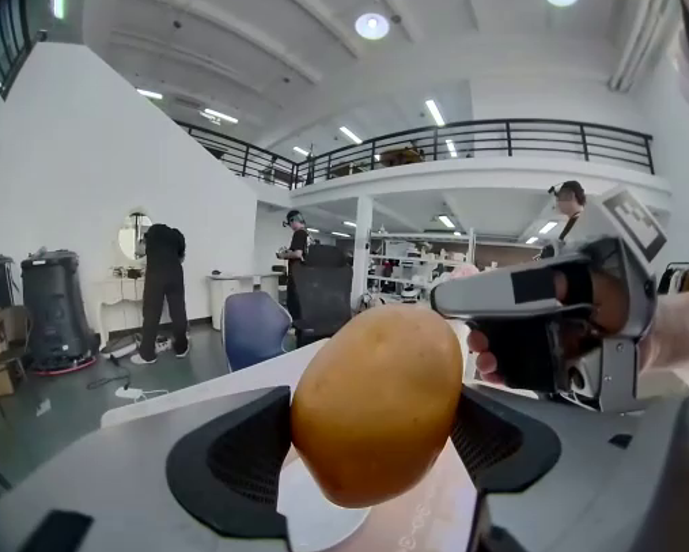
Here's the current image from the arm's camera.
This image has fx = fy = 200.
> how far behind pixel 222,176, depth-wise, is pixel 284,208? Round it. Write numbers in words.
Two hundred fifty-nine centimetres.
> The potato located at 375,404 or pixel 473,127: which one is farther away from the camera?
Pixel 473,127.
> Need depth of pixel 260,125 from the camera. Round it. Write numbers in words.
Five hundred ninety-four centimetres.
